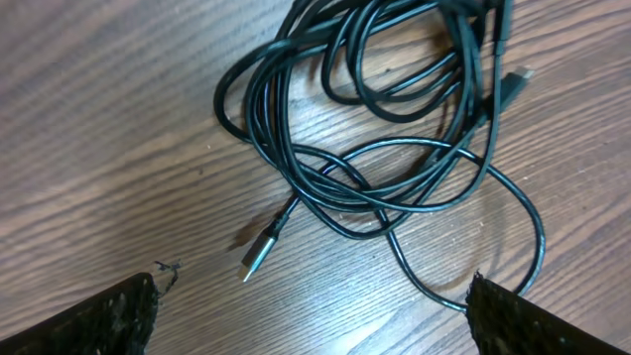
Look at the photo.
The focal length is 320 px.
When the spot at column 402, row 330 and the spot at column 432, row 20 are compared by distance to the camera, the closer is the spot at column 432, row 20.
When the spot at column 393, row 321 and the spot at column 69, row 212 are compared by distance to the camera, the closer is the spot at column 69, row 212.
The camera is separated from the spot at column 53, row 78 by 16 centimetres.
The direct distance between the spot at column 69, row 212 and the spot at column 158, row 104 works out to 8 centimetres.
